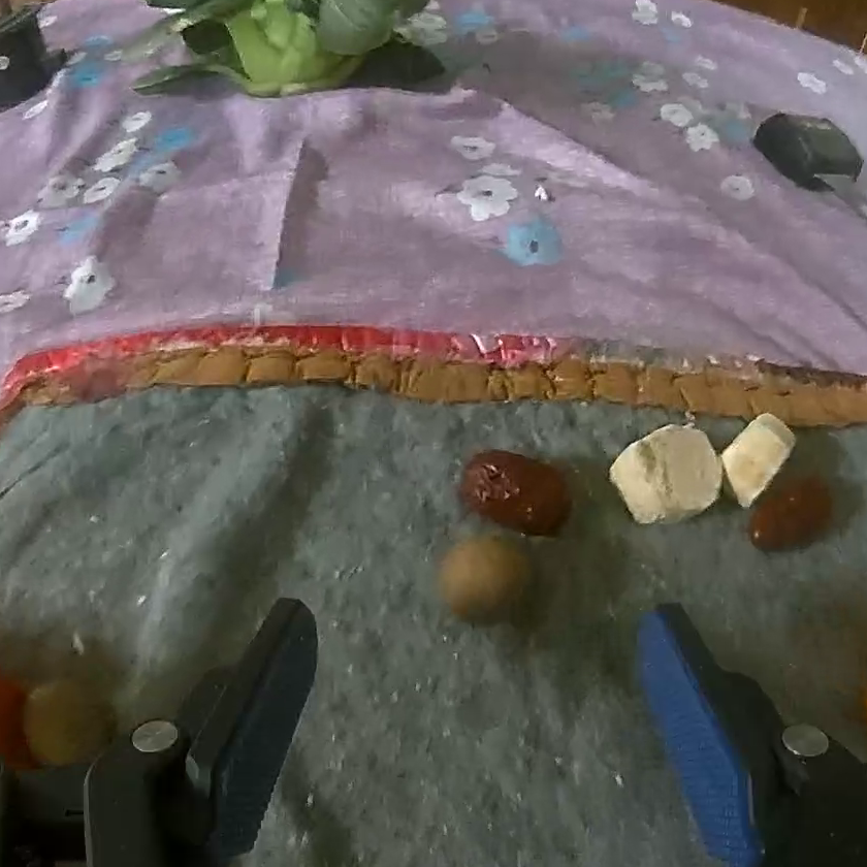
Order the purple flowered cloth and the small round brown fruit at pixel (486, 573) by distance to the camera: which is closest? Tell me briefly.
Looks like the small round brown fruit.
